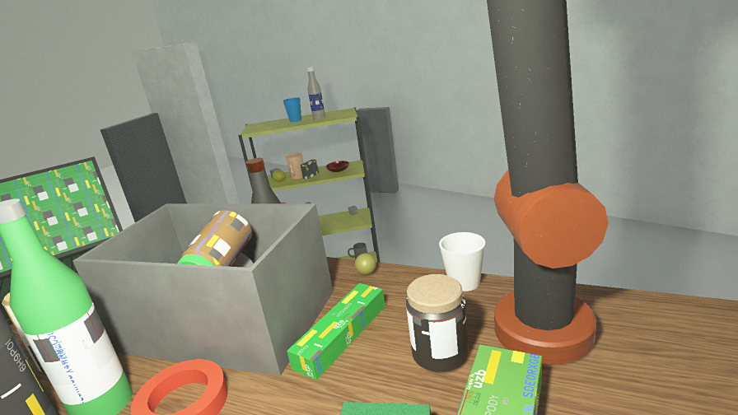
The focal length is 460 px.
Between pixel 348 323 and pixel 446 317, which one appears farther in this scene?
pixel 348 323

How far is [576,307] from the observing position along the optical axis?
2.047 ft

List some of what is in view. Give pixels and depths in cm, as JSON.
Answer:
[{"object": "ball", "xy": [365, 264], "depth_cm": 81.4}, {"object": "bottle", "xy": [61, 322], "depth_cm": 53.6}, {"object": "jar", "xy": [218, 241], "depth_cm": 67.7}]

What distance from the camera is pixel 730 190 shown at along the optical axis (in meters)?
2.20

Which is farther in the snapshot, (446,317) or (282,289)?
(282,289)

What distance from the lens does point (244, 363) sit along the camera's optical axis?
2.105ft

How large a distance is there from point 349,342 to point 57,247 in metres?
0.81

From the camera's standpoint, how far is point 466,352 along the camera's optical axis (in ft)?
1.97

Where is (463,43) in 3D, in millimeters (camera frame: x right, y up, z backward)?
(572, 996, -2763)

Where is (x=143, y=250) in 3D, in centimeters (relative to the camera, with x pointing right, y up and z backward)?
(-38.2, -7.3, -77.3)

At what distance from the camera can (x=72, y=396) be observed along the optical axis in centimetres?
57.0

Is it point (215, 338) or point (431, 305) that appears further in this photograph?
point (215, 338)

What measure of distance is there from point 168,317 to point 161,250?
200 millimetres

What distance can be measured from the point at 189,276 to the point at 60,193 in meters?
0.71

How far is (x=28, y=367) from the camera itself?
554 mm

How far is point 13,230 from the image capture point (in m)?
0.51

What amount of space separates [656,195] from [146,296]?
2.56 metres

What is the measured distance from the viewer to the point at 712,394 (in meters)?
0.51
